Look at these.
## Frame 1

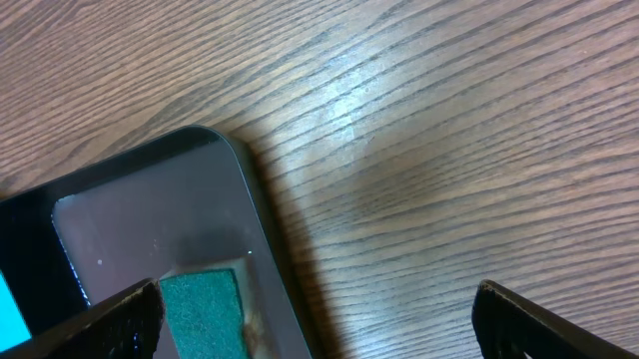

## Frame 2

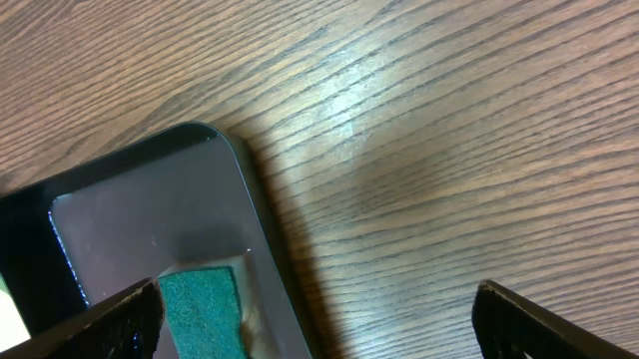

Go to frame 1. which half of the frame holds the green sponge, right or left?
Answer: Left.
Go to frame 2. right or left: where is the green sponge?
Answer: Left.
